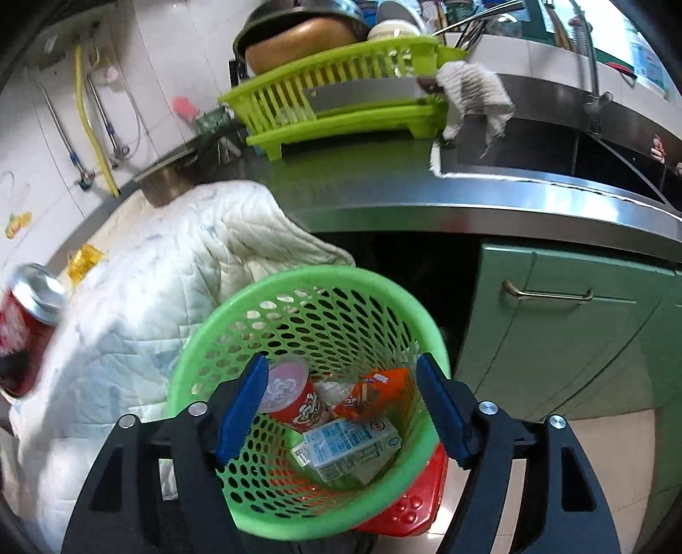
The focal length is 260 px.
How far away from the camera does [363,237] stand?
1.008 feet

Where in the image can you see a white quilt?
(162, 264)

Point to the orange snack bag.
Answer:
[375,394]

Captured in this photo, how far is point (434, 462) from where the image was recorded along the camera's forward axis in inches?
12.55

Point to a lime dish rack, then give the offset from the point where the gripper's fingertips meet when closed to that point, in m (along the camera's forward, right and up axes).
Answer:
(341, 125), offset (0.251, 0.000, 0.312)

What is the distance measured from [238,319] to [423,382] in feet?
0.806

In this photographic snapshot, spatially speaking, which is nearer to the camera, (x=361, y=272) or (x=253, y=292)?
(x=361, y=272)

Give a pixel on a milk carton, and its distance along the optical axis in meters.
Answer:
(350,445), 0.266 meters

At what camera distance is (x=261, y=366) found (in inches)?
4.24

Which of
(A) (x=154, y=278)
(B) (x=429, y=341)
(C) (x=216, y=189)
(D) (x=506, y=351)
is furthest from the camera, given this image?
(C) (x=216, y=189)

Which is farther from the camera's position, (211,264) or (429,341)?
(211,264)

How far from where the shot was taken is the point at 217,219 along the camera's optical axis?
0.310m

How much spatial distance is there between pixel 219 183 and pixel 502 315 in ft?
1.775

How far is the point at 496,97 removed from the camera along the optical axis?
0.706 feet

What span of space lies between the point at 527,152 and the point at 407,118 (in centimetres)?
19.2

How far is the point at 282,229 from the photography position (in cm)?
29.1

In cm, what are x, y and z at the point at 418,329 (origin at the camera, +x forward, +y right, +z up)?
(21.0, 6.5, -3.3)

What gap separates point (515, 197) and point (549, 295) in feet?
0.407

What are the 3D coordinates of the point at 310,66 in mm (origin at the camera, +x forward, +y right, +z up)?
(297, -47, 349)

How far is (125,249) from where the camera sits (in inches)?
15.51

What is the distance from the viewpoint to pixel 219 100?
1.231ft

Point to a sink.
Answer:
(554, 145)

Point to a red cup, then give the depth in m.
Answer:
(294, 398), 0.277 m
